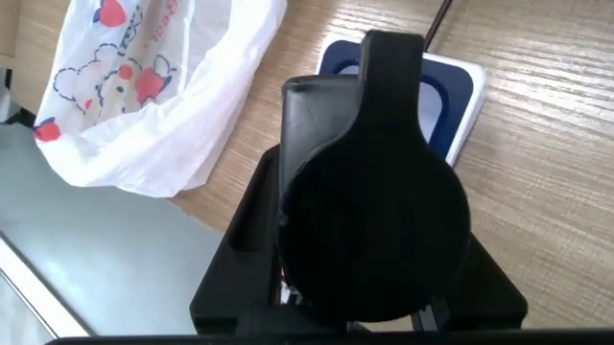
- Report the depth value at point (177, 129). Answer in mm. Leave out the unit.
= 245
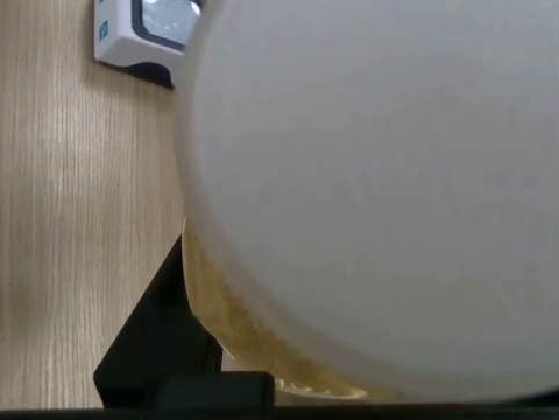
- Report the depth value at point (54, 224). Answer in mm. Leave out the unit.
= 330
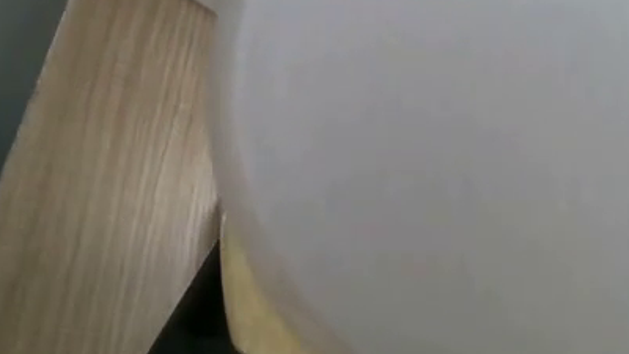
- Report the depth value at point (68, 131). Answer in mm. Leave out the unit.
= 233
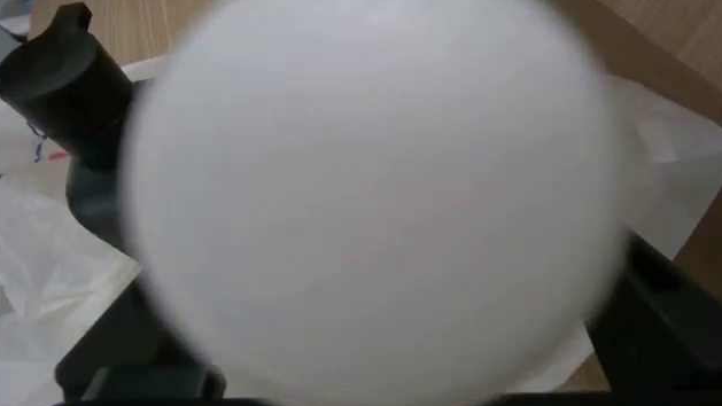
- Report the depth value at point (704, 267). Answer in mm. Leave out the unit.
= 190
